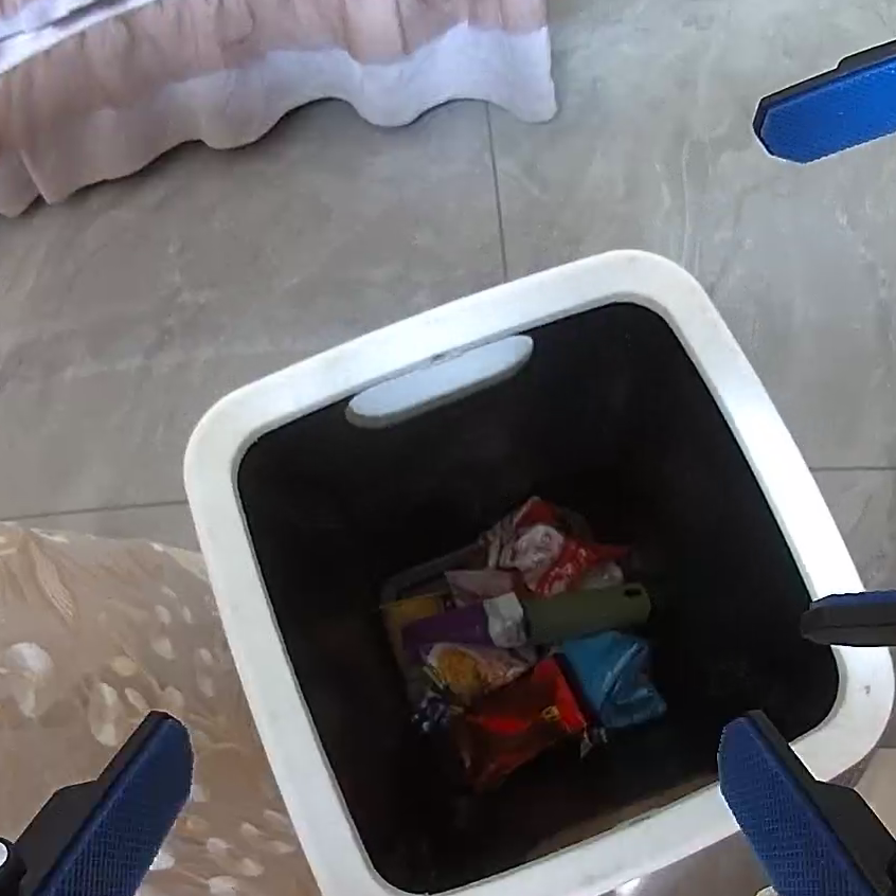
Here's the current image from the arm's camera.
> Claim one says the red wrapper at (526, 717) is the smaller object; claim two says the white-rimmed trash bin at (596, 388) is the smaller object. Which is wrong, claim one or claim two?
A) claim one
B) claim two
B
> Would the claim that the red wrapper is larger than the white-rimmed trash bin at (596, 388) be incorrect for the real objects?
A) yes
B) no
A
